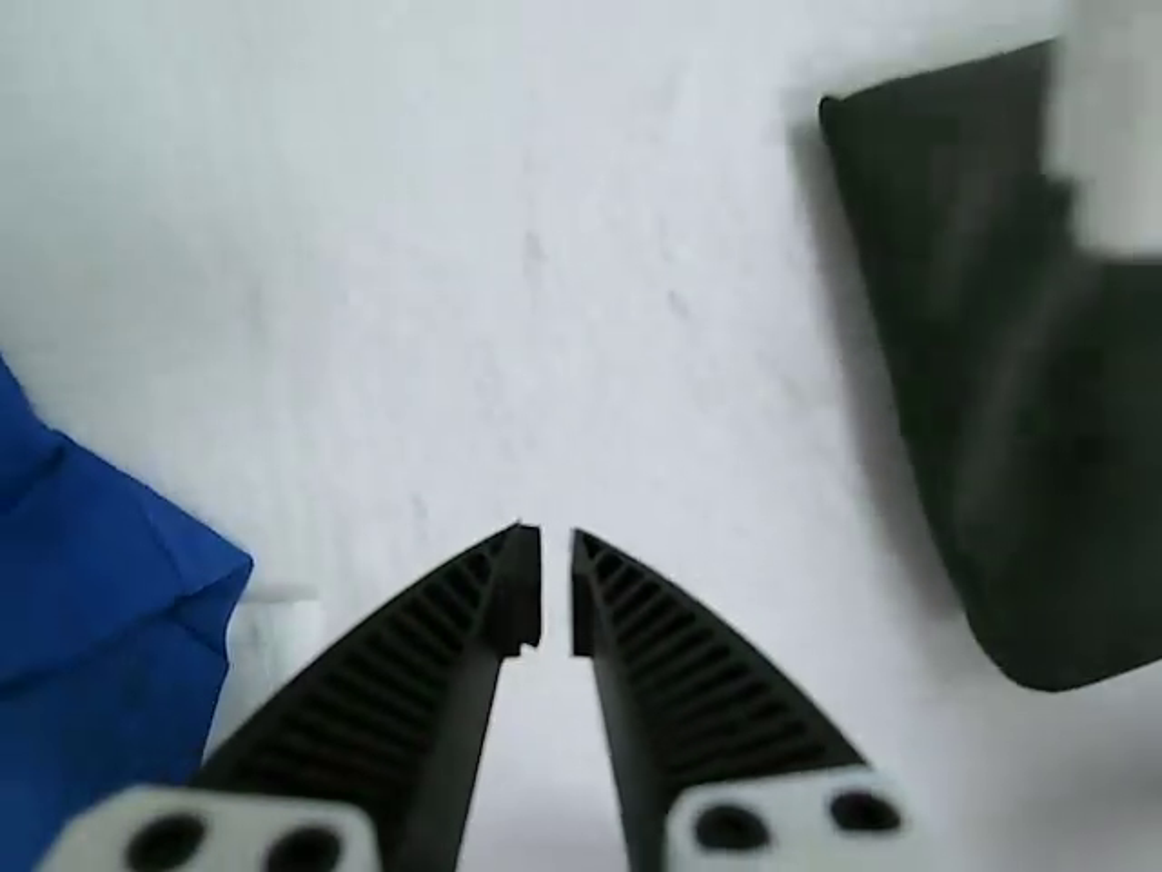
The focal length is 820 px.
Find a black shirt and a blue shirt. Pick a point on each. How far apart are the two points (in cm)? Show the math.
Black shirt: pixel (990, 364), depth ≈ 21.4 cm
Blue shirt: pixel (91, 620), depth ≈ 21.7 cm
Difference in the image plane ≈ 24.5 cm
Depth difference = 21.7 - 21.4 = 0.3 cm
Distance = √(difference in the image plane² + depth difference²) = √(24.5² + 0.3²) = 24.5 cm
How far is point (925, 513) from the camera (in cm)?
22.7
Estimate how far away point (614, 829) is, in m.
0.260
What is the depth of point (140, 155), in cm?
21.8
